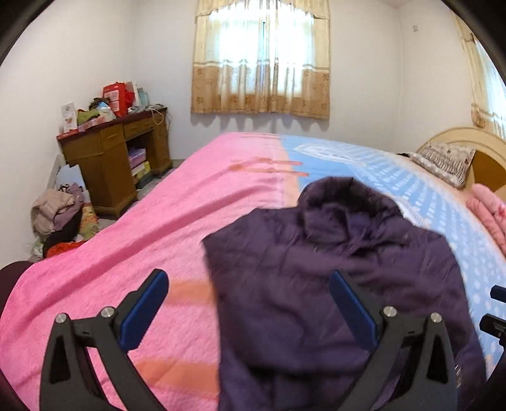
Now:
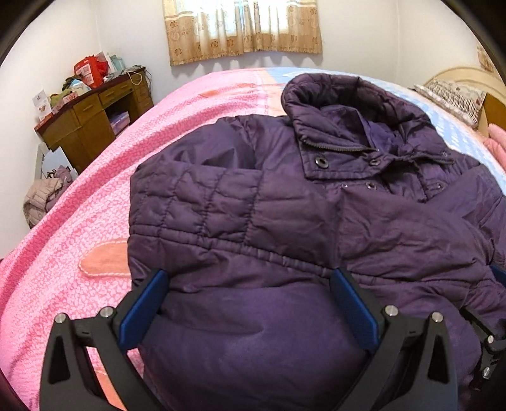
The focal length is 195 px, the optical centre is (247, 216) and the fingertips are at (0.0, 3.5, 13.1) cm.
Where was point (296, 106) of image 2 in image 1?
[307, 211]
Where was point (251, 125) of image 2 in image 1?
[276, 219]
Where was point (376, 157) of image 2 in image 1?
[351, 245]
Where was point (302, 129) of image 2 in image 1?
[308, 230]
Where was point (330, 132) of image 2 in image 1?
[325, 229]
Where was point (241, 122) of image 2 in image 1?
[270, 216]
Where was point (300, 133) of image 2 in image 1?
[307, 233]
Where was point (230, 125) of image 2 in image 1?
[262, 216]
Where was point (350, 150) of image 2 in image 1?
[335, 242]
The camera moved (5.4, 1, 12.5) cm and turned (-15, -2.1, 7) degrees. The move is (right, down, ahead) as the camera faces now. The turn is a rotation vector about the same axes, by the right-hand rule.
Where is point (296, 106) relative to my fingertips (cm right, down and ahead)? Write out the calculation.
Match in image 1: (307, 211)
Lens distortion: too large to triangulate
Depth ≈ 21.2 cm
Right of the camera ≈ 6.1 cm
Down from the camera ≈ -13.8 cm
From the fingertips = (right, down, depth) − fingertips = (6.1, -13.8, 21.2) − (0.0, 3.5, 13.1) = (6.1, -17.3, 8.1) cm
Would the fingertips close on that exact spot? no
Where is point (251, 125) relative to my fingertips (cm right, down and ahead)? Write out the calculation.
Match in image 1: (276, 219)
Lens distortion: too large to triangulate
Depth ≈ 21.7 cm
Right of the camera ≈ 0.4 cm
Down from the camera ≈ -10.9 cm
From the fingertips = (right, down, depth) − fingertips = (0.4, -10.9, 21.7) − (0.0, 3.5, 13.1) = (0.4, -14.4, 8.6) cm
Would the fingertips close on that exact spot? no
